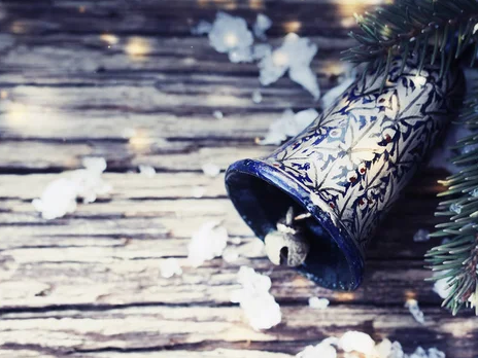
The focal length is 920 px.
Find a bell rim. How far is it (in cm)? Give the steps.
Location: (312, 209)
Edge pixels: (241, 159), (363, 275)
Span in pixels = sqrt((363 - 241)^2 + (275 - 159)^2) = 168 px
True span ≈ 5.3 cm
Distance from the camera = focal length * true span / span in pixels = 920 * 5.3 / 168 = 29.0 cm
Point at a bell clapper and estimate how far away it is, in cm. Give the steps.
Location: (287, 241)
Edge pixels: (283, 263), (293, 207)
Span in pixels = sqrt((293 - 283)^2 + (263 - 207)^2) = 57 px
True span ≈ 2.0 cm
Distance from the camera = focal length * true span / span in pixels = 920 * 2.0 / 57 = 32.3 cm
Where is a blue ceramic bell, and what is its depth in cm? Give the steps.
Location: (344, 173)
Edge pixels: (268, 255), (449, 72)
Span in pixels = sqrt((449 - 268)^2 + (255 - 72)^2) = 257 px
True span ≈ 8.6 cm
Distance from the camera = focal length * true span / span in pixels = 920 * 8.6 / 257 = 30.8 cm
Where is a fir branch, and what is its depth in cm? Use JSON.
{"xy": [469, 205], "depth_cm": 29.6}
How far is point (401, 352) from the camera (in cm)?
34.2
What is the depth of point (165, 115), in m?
0.357
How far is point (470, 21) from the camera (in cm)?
29.8
